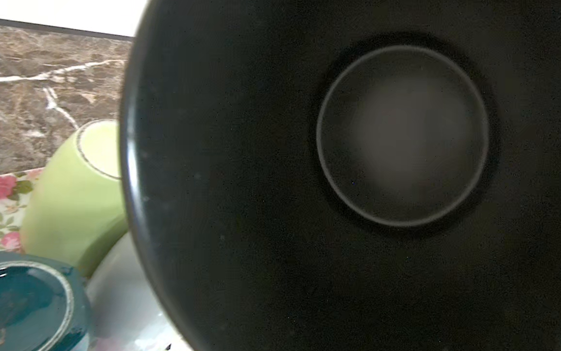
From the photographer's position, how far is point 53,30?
451 mm

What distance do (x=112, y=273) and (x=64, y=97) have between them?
0.809 ft

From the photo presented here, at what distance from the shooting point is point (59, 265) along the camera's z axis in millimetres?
189

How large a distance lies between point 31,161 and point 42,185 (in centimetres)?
9.5

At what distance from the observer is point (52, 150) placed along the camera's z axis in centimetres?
35.7

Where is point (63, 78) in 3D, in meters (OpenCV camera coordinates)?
(-0.246, -0.108, 0.414)

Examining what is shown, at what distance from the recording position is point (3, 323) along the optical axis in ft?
0.54

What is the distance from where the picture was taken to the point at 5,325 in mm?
165

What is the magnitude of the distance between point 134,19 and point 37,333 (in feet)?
1.64

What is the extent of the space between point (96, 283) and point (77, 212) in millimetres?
49

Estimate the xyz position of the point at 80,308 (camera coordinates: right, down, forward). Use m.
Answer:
(-0.096, 0.060, 0.183)

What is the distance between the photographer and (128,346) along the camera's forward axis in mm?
264

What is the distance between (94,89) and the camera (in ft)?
1.41

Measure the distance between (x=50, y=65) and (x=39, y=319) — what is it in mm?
340

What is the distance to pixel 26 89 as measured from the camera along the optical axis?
0.38 m

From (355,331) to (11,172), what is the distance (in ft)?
1.15

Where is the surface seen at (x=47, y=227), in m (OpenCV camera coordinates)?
(-0.164, 0.034, 0.267)

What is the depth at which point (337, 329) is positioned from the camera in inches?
3.00
